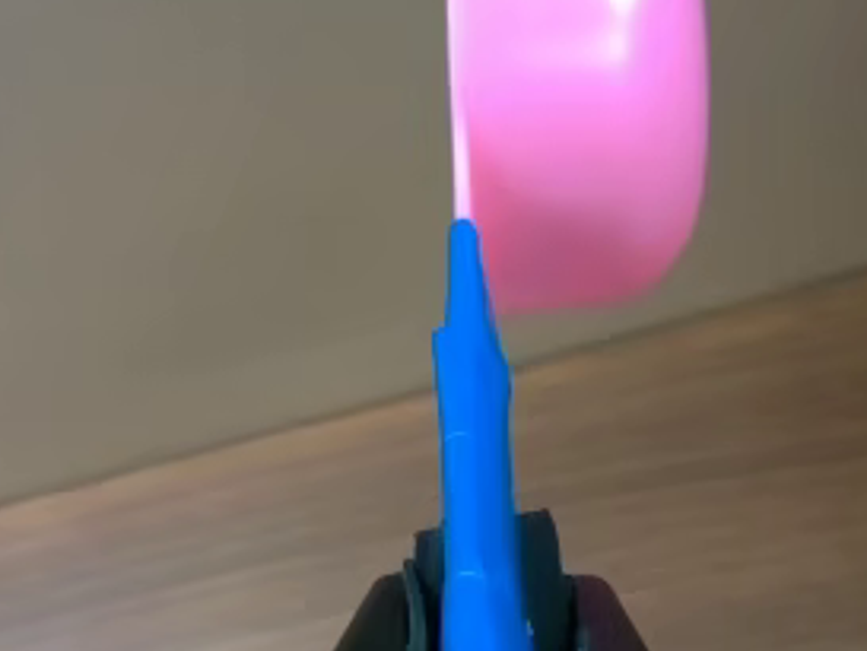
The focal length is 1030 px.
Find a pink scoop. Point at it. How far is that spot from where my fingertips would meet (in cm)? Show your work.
Where the fingertips would meet: pixel (495, 626), depth ≈ 9.5 cm
Pink scoop: pixel (576, 1), depth ≈ 13.0 cm
Ahead = object depth − fingertip depth = 13.0 − 9.5 = 3.5 cm
Right of the fingertips ≈ 1.0 cm
Down from the fingertips ≈ -6.6 cm
Straight-line distance = √(ahead² + right² + down²) = √(3.5² + 1.0² + (-6.6)²) = 7.5 cm
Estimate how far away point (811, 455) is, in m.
0.560
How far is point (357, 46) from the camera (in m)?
0.496
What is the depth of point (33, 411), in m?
0.646
